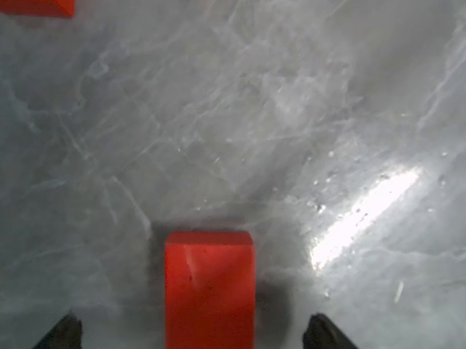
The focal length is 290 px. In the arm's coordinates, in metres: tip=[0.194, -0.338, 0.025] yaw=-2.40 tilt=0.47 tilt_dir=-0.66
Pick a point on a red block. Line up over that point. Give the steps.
Red block: pixel (209, 321)
Going straight down, the gripper lands at: (200, 329)
Gap right in the image ≈ 0.003 m
Gap up in the image ≈ 0.004 m
Image right, in the arm's axes = (cos(yaw), sin(yaw)) = (cos(-2.40), sin(-2.40)) = (-0.737, -0.675)
Image up, in the arm's axes = (-sin(yaw), cos(yaw)) = (0.675, -0.737)
Move = gap right * image right + gap up * image up = 0.003 * (-0.737, -0.675) + 0.004 * (0.675, -0.737) = (0.000, -0.005) m
New position = tip + move = (0.194, -0.338) + (0.000, -0.005) = (0.194, -0.343) m
Distance to move = sqrt(0.000^2 + (-0.005)^2) = 0.005 m
Lined up already (within 0.02 m)? 0.005 < 0.02, so yes
